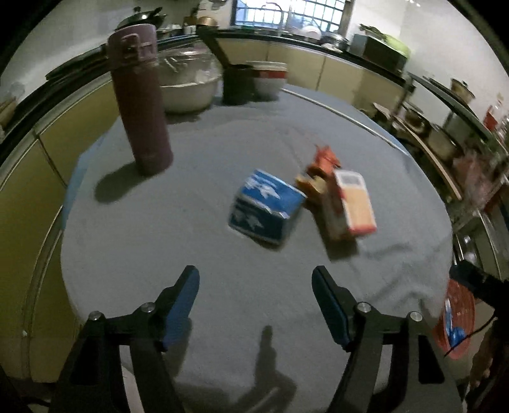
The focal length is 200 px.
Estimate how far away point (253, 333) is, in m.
0.17
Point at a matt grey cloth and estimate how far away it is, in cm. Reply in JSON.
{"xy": [190, 229], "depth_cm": 22.9}
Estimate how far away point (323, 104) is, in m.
0.53
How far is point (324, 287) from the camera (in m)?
0.10
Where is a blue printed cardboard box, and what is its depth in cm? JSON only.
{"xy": [265, 206], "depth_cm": 21.0}
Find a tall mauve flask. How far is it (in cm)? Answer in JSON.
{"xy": [139, 107], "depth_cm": 18.4}
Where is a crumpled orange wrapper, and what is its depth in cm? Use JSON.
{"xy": [325, 157], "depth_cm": 30.8}
